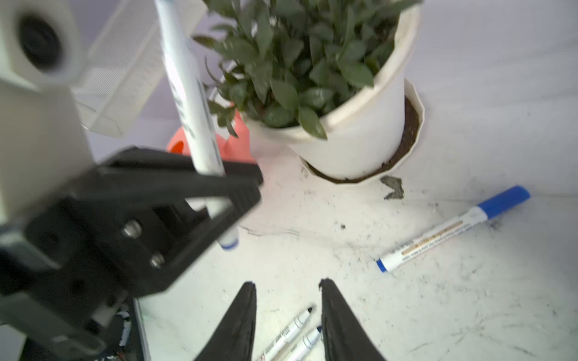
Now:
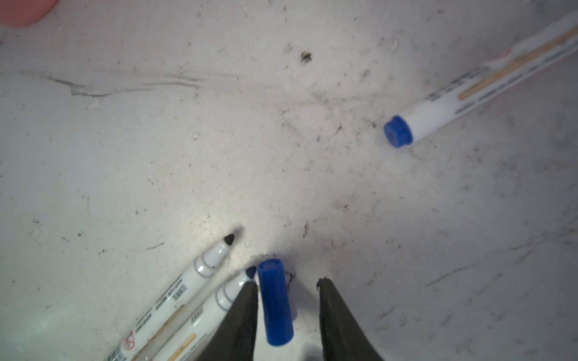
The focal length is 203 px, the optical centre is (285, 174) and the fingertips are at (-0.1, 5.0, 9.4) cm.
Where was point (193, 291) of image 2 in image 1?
[293, 335]
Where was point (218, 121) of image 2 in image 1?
[306, 251]
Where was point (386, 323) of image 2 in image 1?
out of view
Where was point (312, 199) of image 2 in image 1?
[348, 294]
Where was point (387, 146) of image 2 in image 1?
[380, 270]
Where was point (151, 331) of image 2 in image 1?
[272, 354]
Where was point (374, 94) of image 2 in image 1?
[373, 245]
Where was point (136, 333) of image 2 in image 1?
[266, 354]
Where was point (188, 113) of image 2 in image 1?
[293, 246]
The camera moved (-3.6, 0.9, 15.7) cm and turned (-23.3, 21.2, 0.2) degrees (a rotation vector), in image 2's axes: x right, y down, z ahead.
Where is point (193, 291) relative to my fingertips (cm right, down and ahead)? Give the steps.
Match in image 1: (293, 335)
Lens distortion: small, but non-square pixels can throw off triangulation
Depth ≈ 10.6 cm
Right of the camera ≈ -4.8 cm
Down from the camera ≈ 5.7 cm
From the fingertips = (right, down, depth) - fingertips = (-4.8, 5.7, 10.6) - (-0.1, 5.0, 9.4) = (-4.7, 0.7, 1.2) cm
Between the fingers? maybe
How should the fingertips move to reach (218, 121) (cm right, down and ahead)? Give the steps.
Match in image 1: (306, 251)
Lens distortion: small, but non-square pixels can throw off triangulation
Depth ≈ 11.4 cm
Right of the camera ≈ -3.8 cm
Down from the camera ≈ -2.8 cm
From the fingertips = (right, down, depth) - fingertips = (-3.8, -2.8, 11.4) - (-0.1, 5.0, 9.4) = (-3.7, -7.8, 2.0) cm
Between the fingers? no
